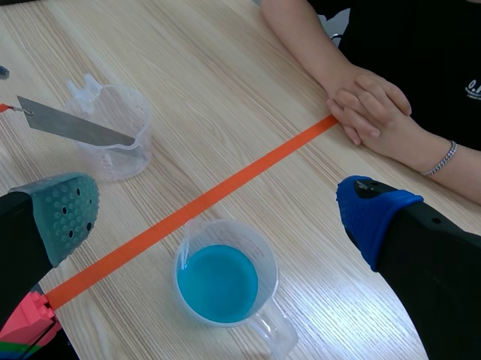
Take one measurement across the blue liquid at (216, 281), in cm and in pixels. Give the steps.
Actual size ≈ 8.0 cm
Endpoints: (185, 266), (254, 300)
Size in pixels = √((254 − 185)² + (300 − 266)²) = 77 px
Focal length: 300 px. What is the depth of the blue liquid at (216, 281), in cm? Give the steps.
Distance = focal length × actual size ÷ size in pixels = 300 × 8.0 ÷ 77 = 31.2 cm
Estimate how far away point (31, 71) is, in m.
0.444
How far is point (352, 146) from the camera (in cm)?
48.1
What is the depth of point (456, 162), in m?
0.435
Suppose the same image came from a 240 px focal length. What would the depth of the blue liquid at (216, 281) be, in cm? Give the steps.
Distance = focal length × actual size ÷ size in pixels = 240 × 8.0 ÷ 77 = 24.9 cm
